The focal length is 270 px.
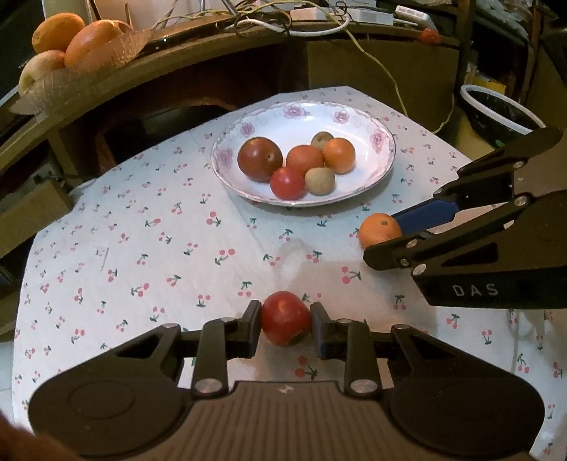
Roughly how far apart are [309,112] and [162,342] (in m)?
0.297

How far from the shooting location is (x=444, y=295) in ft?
0.306

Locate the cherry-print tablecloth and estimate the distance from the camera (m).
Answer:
(160, 231), 0.231 m

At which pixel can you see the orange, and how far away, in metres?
(377,229), 0.166 metres

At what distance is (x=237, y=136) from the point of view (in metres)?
0.272

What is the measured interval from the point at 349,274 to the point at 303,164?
0.103m

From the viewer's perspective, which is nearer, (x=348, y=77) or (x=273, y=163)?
(x=273, y=163)

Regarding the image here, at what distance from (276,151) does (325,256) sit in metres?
0.103

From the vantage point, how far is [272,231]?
217 mm

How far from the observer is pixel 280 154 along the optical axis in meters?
0.228

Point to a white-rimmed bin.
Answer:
[496,110]

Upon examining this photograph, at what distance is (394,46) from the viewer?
361mm

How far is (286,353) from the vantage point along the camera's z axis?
6.28 inches

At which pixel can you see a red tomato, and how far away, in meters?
[285, 317], 0.140 meters

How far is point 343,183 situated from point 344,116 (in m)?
0.104

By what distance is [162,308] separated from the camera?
0.602 feet

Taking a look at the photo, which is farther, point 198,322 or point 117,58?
point 117,58

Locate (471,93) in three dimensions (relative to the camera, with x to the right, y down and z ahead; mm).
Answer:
(491, -402, 477)

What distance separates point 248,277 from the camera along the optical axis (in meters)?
0.195

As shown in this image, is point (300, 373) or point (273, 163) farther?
point (273, 163)

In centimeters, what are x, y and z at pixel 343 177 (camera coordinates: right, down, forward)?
(5.5, -6.5, 23.9)
